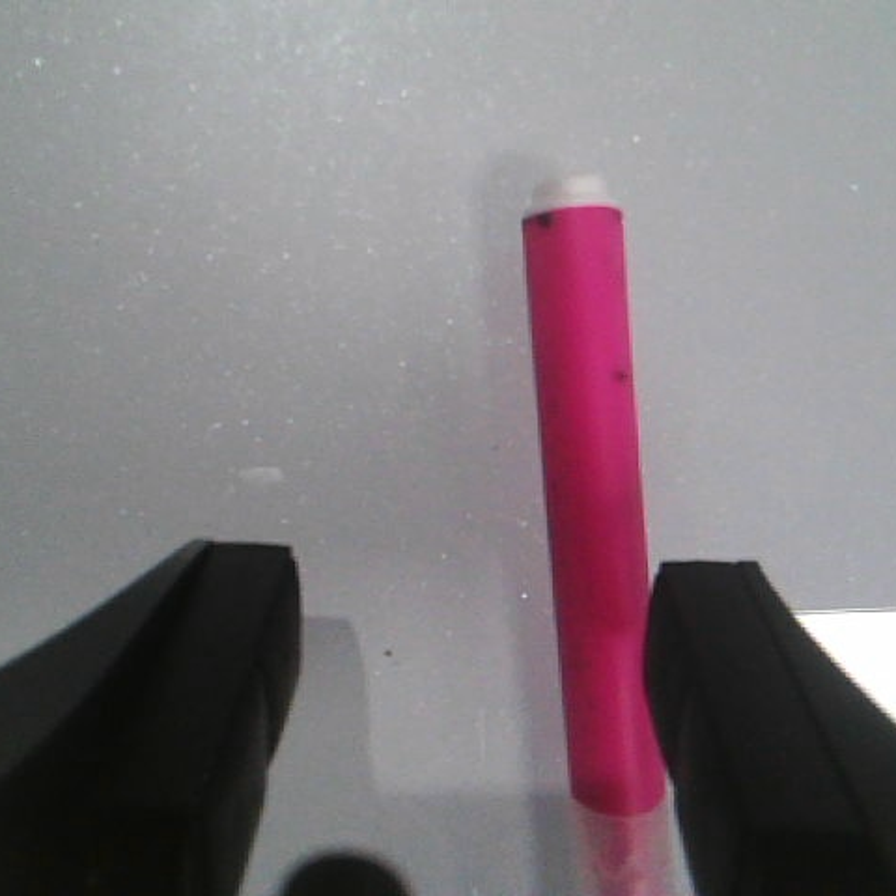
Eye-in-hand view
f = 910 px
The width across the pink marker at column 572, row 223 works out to 1.5 cm.
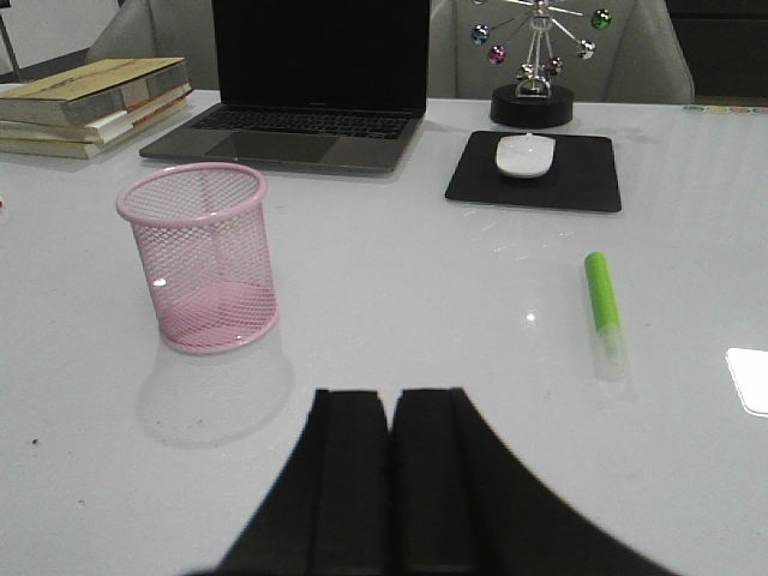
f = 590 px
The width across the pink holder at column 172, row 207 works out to 7.5 cm.
